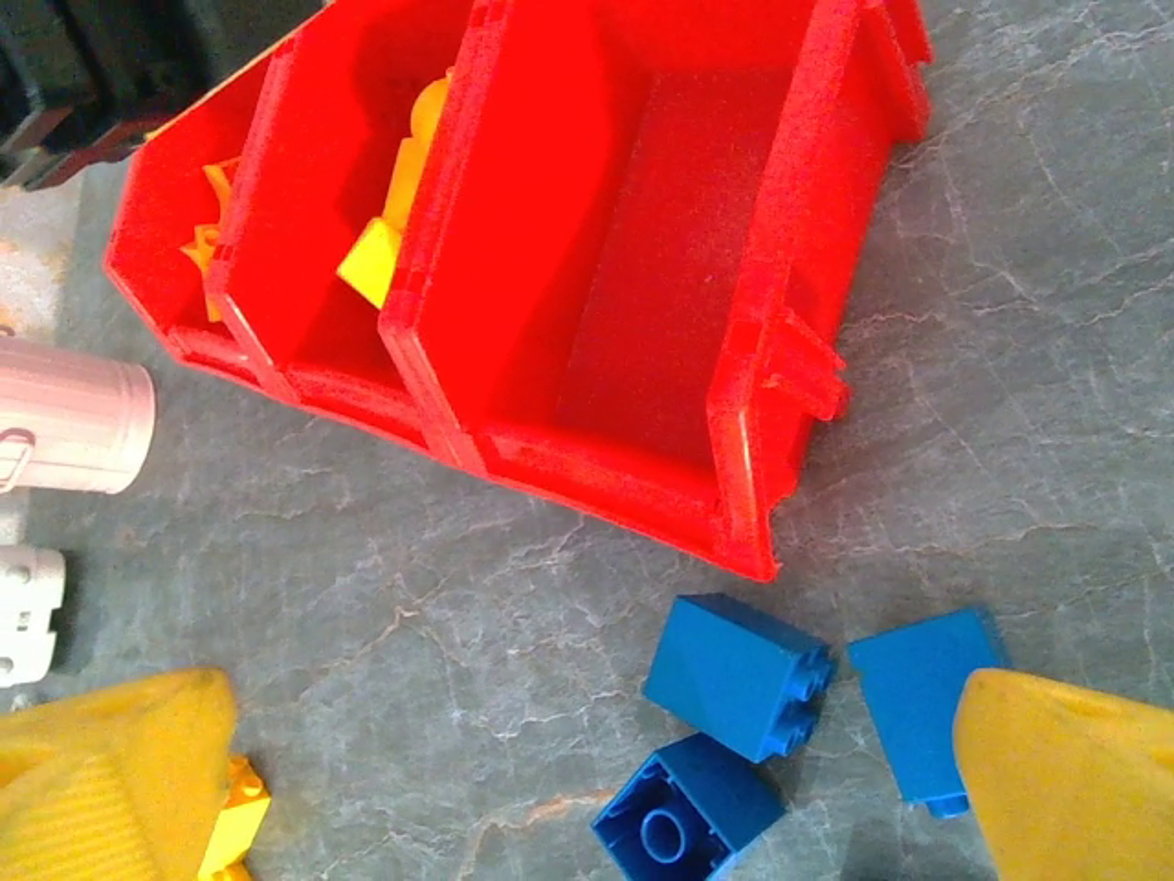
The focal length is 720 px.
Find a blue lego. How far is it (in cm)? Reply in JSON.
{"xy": [736, 670], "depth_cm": 19.6}
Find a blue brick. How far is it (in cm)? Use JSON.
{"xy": [914, 669], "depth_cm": 17.2}
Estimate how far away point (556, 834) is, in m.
0.255
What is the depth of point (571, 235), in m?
0.266
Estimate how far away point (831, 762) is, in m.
0.208
